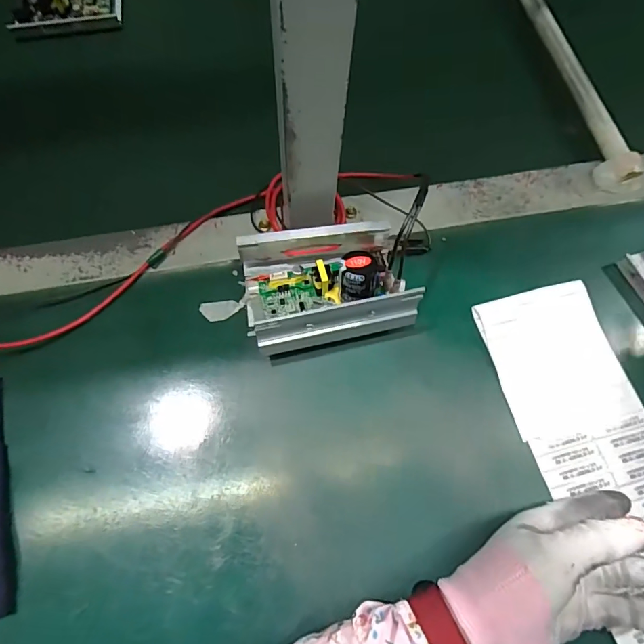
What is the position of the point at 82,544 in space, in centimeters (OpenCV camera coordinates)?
(-17.8, 16.5, 31.8)

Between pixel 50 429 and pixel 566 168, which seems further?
pixel 566 168

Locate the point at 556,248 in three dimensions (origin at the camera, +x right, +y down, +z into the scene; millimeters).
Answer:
(221, -69, 422)

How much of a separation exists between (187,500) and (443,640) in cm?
19.7

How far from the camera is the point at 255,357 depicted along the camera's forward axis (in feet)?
1.239

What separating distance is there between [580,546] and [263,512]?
209 millimetres

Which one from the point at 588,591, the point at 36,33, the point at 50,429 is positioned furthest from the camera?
the point at 36,33

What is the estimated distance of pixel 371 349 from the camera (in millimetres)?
381

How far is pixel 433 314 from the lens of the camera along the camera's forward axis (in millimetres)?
395

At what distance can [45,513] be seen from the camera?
0.319 meters

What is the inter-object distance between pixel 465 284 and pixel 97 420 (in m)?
0.342

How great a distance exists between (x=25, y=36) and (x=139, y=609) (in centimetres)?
64.2

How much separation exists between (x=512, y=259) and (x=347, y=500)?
10.33 inches

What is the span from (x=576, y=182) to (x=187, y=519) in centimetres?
47.6

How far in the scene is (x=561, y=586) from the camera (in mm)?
258

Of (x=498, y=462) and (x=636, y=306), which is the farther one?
(x=636, y=306)

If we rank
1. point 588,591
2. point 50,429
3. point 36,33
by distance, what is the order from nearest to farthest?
1. point 588,591
2. point 50,429
3. point 36,33

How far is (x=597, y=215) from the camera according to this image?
43.9 cm

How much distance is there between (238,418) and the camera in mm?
362

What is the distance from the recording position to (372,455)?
0.357 metres

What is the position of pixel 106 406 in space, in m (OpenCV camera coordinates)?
(-0.184, 0.072, 0.363)

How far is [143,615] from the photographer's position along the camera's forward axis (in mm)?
312

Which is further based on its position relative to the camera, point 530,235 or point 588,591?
point 530,235
